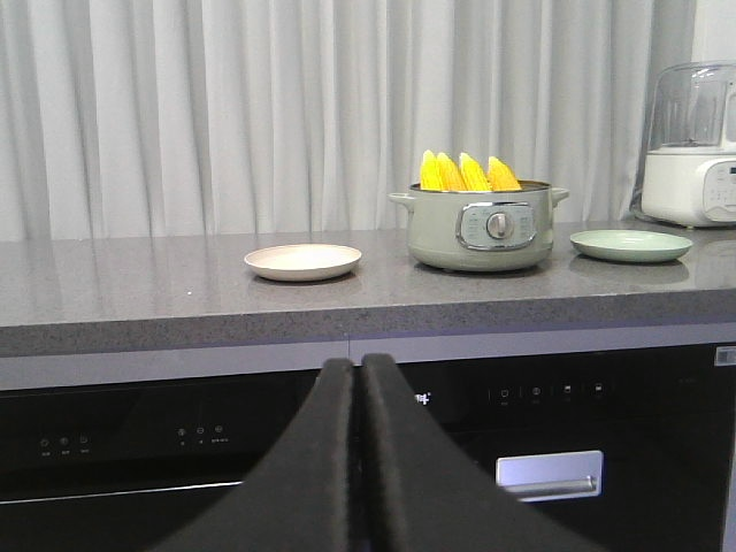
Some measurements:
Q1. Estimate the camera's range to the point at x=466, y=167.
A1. 41.0 inches

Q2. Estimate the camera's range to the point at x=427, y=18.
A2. 50.5 inches

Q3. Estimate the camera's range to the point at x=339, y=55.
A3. 50.3 inches

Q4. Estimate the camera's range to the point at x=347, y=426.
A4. 3.7 inches

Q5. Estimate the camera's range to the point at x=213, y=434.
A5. 30.5 inches

